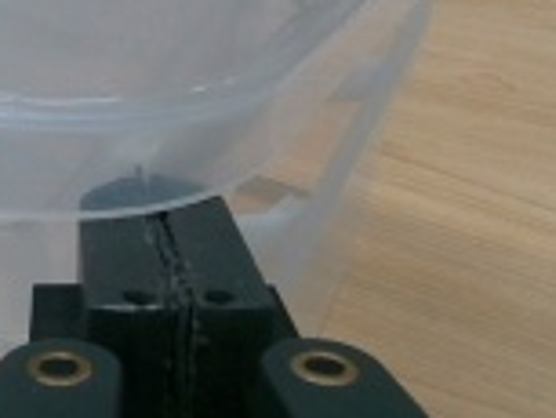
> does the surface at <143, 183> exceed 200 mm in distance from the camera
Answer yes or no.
no
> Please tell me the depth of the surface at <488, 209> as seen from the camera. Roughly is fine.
Maybe 31 cm.
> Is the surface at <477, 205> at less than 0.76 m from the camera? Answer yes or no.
yes
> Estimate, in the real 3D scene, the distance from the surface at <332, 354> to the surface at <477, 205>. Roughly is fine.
Around 24 cm.
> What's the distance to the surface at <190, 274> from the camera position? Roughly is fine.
Somewhere near 9 cm.
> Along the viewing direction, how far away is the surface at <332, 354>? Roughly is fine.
8 cm.
